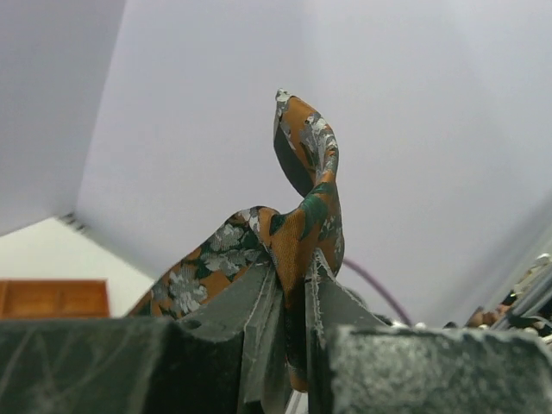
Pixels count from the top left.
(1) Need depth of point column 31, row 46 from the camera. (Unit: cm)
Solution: 69.8 centimeters
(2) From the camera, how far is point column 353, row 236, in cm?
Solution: 84.5 centimeters
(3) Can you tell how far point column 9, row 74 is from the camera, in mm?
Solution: 695 millimeters
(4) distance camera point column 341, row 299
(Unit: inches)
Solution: 3.5 inches
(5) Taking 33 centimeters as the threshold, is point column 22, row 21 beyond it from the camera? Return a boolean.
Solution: true
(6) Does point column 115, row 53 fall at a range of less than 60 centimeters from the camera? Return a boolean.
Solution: false
